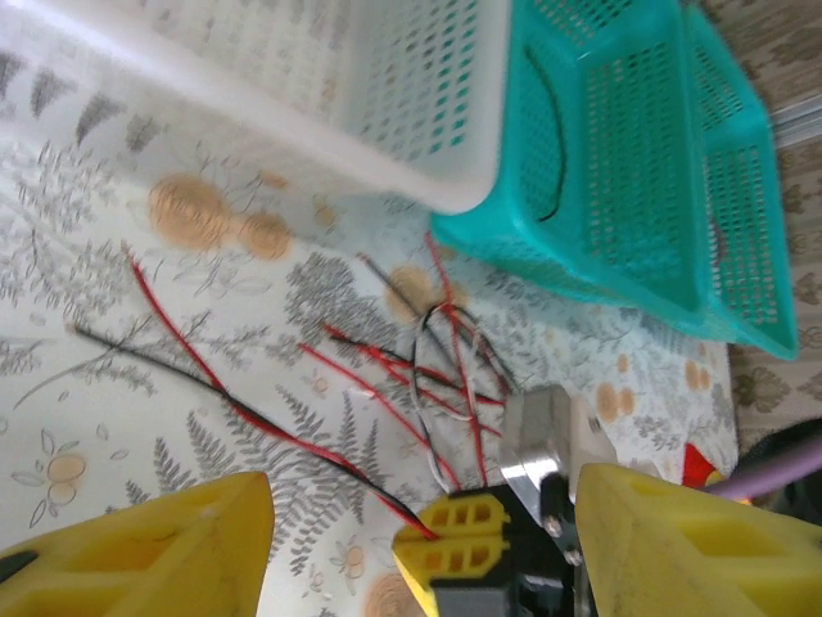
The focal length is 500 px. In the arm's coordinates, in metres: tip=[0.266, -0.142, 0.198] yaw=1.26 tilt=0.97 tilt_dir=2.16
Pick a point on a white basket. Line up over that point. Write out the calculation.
White basket: at (349, 97)
Going straight down, the gripper lands at: (156, 463)
Error right in the image ≈ 0.088 m
Error up in the image ≈ 0.226 m
Image right, in the arm's axes = (cos(yaw), sin(yaw)) = (cos(1.26), sin(1.26)) = (0.306, 0.952)
Image up, in the arm's axes = (-sin(yaw), cos(yaw)) = (-0.952, 0.306)
Move = error right * image right + error up * image up = 0.088 * (0.306, 0.952) + 0.226 * (-0.952, 0.306) = (-0.188, 0.153) m
Goal = tip + move = (0.266, -0.142) + (-0.188, 0.153) = (0.078, 0.011) m
Distance to move = sqrt((-0.188)^2 + 0.153^2) = 0.242 m
Already lined up (within 0.02 m)? 0.242 >= 0.02, so no
